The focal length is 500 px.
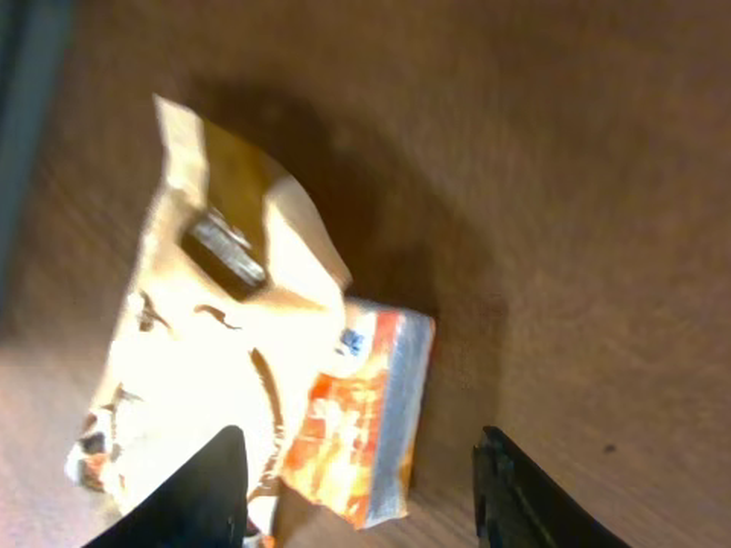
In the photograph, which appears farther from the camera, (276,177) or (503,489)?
(276,177)

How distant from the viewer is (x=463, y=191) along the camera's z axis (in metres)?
0.181

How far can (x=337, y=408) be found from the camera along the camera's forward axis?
0.574ft

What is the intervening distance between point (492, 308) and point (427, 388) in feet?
0.129

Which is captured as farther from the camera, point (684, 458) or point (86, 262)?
point (86, 262)

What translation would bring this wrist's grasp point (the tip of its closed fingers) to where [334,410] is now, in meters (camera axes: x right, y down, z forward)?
(-0.008, 0.014, 0.081)

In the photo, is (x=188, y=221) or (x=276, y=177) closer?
(x=276, y=177)

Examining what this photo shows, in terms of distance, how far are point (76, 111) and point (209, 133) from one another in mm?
192

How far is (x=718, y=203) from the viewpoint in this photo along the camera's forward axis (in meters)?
0.140

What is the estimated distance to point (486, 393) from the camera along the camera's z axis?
6.81 inches

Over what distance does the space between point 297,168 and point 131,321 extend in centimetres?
13.6

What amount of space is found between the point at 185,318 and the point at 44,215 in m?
0.204

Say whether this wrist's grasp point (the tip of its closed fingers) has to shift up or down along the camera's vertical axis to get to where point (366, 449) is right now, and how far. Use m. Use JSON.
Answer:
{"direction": "down", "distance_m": 0.025}

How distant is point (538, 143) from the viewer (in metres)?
0.168

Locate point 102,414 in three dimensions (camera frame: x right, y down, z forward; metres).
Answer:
(-0.154, 0.083, 0.285)

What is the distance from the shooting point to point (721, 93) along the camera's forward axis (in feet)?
0.463

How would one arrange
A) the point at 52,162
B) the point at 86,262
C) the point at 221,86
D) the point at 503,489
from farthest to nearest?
the point at 52,162 → the point at 86,262 → the point at 221,86 → the point at 503,489

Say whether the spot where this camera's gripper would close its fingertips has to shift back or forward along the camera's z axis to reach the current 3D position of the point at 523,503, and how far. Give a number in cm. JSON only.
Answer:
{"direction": "back", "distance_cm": 2.9}

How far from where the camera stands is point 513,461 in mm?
78

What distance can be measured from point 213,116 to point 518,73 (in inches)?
6.30

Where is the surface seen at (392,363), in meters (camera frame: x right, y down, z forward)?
(0.009, 0.030, 0.165)

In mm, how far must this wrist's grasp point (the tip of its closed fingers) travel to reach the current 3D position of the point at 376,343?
74

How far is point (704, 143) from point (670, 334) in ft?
0.181

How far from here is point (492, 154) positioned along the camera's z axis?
176 mm

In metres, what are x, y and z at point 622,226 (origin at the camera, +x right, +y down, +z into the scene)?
(0.079, -0.015, 0.153)

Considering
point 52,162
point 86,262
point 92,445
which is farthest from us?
point 52,162

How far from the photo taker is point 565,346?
0.160 metres
